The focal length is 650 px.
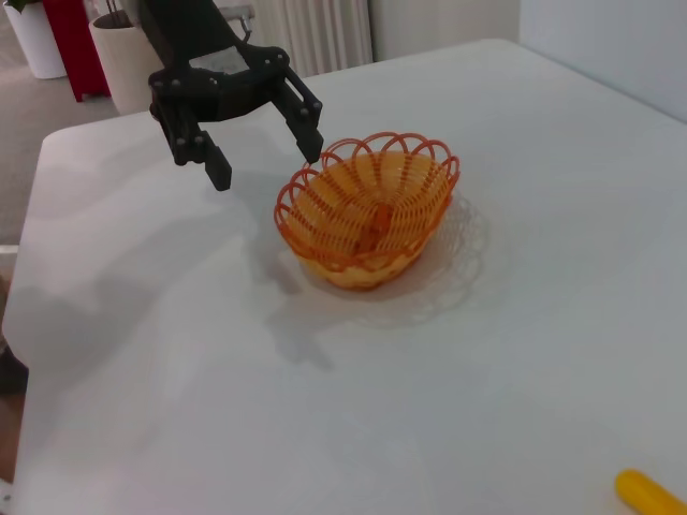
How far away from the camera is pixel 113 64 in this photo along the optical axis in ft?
6.566

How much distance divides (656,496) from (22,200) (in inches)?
77.32

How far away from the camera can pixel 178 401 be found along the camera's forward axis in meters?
0.379

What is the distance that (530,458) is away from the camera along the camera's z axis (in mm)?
320

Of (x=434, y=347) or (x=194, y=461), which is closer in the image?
(x=194, y=461)

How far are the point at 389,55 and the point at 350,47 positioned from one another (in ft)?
0.369

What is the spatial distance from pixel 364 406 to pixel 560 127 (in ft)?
1.264

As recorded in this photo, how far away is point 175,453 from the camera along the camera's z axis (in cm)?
34.8

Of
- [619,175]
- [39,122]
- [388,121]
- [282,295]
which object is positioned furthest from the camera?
[39,122]

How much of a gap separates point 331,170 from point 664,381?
0.903ft

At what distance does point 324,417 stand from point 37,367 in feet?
0.647

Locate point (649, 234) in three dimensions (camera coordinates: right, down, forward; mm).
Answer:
(212, -17, 463)

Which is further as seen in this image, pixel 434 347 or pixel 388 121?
pixel 388 121

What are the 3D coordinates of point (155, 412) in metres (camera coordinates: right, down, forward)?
(-0.111, 0.088, 0.375)

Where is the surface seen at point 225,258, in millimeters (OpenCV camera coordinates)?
(-95, 0, 501)

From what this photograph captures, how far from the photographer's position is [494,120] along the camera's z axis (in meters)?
0.651

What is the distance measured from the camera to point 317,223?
1.595 ft

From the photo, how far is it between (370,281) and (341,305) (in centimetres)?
2.5

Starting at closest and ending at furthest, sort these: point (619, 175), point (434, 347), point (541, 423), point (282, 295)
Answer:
point (541, 423), point (434, 347), point (282, 295), point (619, 175)

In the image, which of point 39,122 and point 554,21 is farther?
point 39,122

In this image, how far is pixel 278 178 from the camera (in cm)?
60.2

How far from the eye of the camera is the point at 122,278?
493 millimetres

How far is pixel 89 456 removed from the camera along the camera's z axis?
13.91 inches
